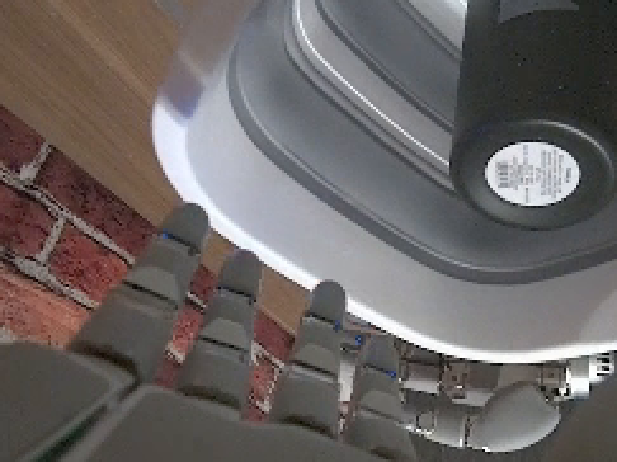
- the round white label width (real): 38 mm
